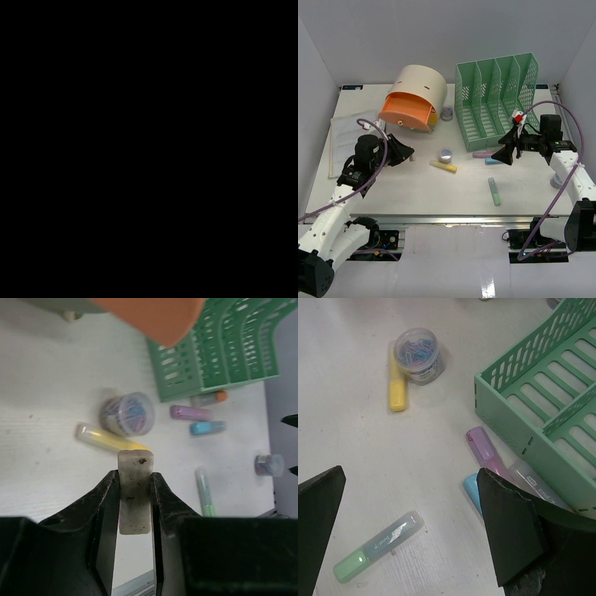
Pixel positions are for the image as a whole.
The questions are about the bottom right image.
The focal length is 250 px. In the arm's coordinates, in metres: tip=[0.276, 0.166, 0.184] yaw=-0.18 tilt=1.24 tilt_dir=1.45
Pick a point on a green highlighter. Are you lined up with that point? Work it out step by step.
Green highlighter: at (379, 545)
Going straight down, the gripper lands at: (441, 506)
Offset right in the image ~ -0.073 m
Offset up in the image ~ -0.046 m
Image right, in the arm's axes = (cos(yaw), sin(yaw)) = (cos(-0.18), sin(-0.18)) = (0.984, -0.179)
Image up, in the arm's axes = (-sin(yaw), cos(yaw)) = (0.179, 0.984)
Move = offset right * image right + offset up * image up = -0.073 * (0.984, -0.179) + (-0.046) * (0.179, 0.984) = (-0.080, -0.032) m
New position = tip + move = (0.276, 0.166) + (-0.080, -0.032) = (0.196, 0.134) m
Length of the move = sqrt((-0.080)**2 + (-0.032)**2) = 0.086 m
Lined up (within 0.02 m)? 0.086 >= 0.02, so no
